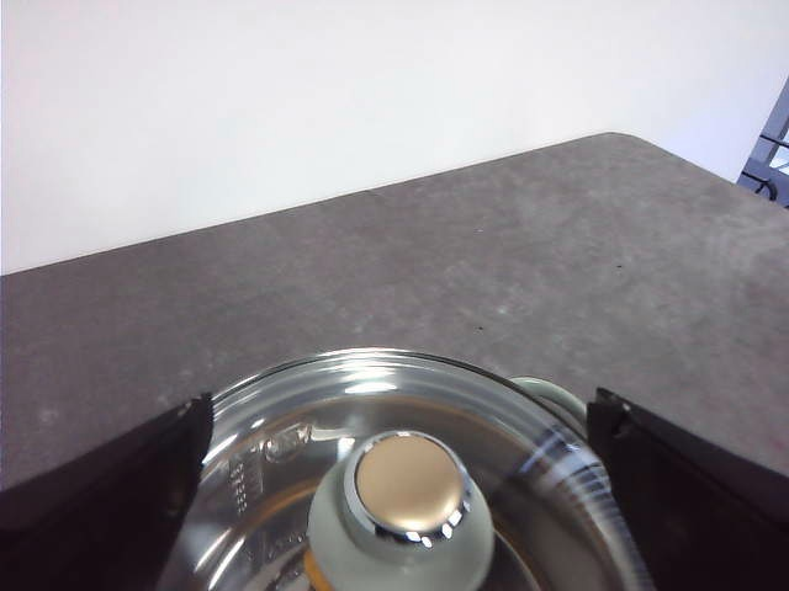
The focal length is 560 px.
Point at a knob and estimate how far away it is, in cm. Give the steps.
Position in the image: (413, 494)
Edges: (311, 510), (487, 510)
Span in pixels = 487 − 311 = 176 px
Real span ≈ 6.8 cm
Distance from the camera = focal length × real span / span in pixels = 560 × 6.8 / 176 = 21.6 cm
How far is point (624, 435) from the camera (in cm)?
11.5
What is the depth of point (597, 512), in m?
0.270
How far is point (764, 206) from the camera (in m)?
0.836
